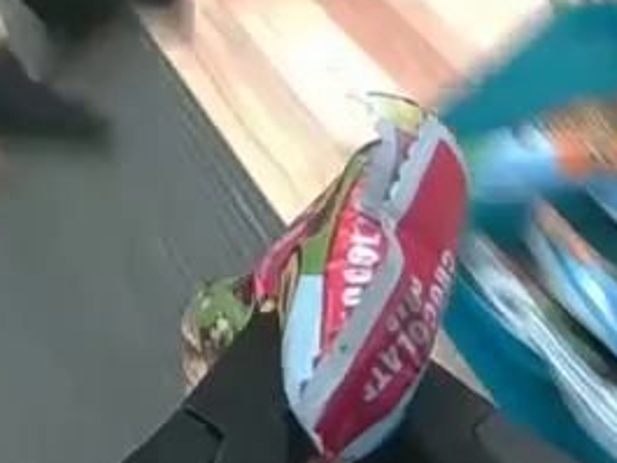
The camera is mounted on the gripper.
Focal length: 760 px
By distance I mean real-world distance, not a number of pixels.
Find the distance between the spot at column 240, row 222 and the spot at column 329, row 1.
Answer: Around 6.0 inches.
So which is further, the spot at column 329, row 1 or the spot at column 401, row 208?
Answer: Probably the spot at column 329, row 1.
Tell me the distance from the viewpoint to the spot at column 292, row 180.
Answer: Around 16.7 inches.
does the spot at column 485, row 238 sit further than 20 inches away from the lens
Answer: No
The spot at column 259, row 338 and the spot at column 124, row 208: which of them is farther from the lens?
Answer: The spot at column 124, row 208 lies farther out.
